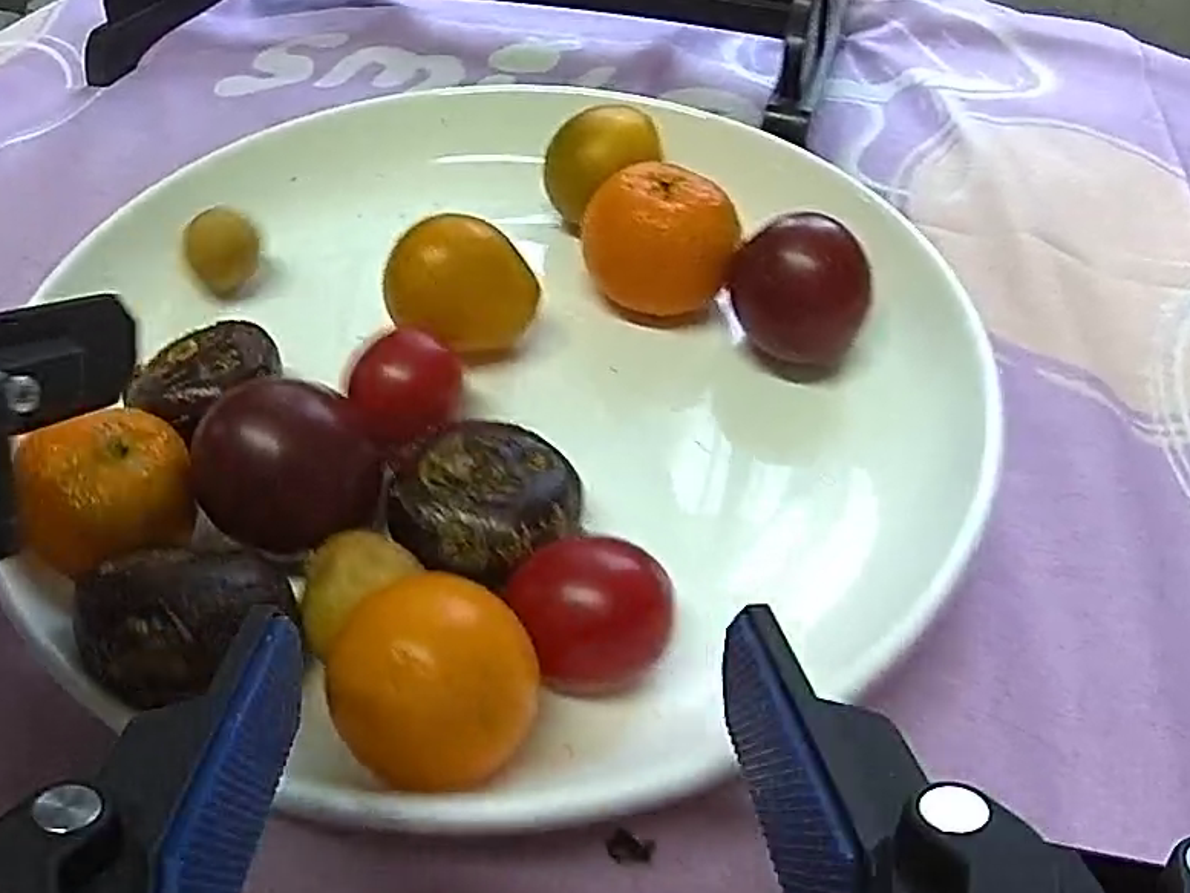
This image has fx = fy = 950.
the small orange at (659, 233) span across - 42 millimetres
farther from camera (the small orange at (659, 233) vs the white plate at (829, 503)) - the small orange
